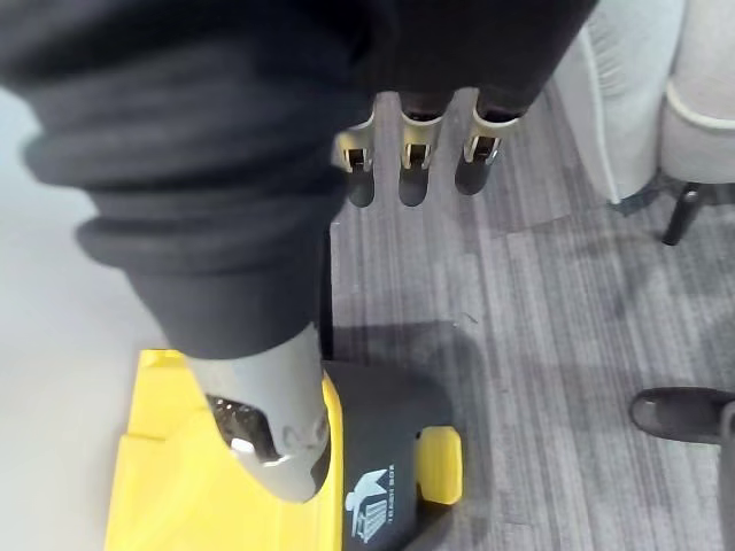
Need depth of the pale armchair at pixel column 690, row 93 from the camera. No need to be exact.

The camera is 26 cm from the pale armchair at pixel column 690, row 93.

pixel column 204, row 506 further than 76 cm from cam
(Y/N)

N

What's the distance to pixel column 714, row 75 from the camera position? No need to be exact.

Maybe 25 cm.

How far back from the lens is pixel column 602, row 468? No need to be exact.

About 51 cm.

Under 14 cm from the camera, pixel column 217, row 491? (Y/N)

N

